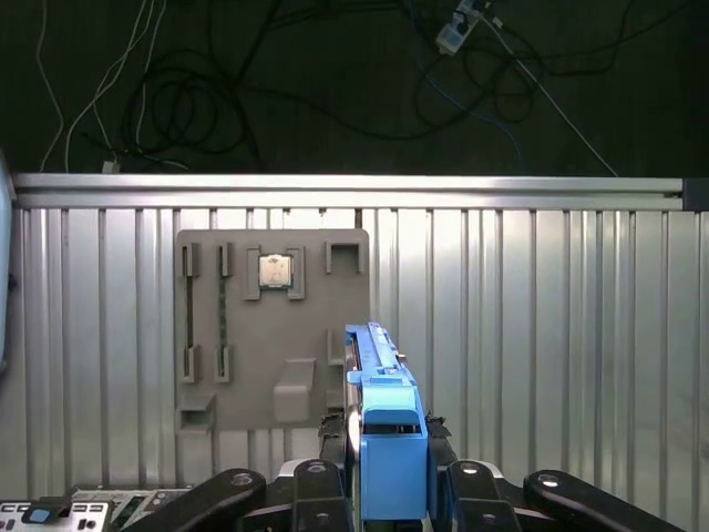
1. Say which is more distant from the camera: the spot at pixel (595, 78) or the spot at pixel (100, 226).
the spot at pixel (595, 78)
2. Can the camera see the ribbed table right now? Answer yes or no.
yes
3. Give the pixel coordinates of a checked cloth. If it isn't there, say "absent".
absent
